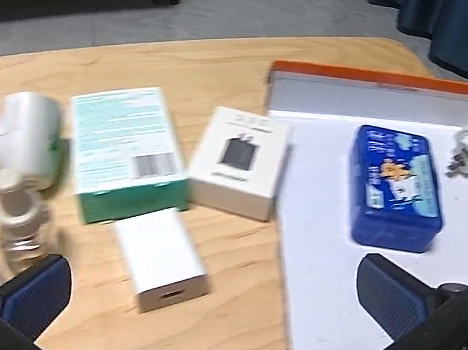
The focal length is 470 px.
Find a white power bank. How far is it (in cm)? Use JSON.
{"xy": [162, 261], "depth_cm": 24.7}
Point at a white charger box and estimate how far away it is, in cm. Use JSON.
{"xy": [240, 161], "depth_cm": 30.3}
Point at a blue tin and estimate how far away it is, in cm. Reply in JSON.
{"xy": [396, 186], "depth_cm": 28.4}
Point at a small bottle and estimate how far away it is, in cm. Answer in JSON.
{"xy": [22, 220], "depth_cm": 22.6}
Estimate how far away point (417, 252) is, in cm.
28.9
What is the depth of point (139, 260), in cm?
24.6
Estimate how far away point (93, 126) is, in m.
0.312
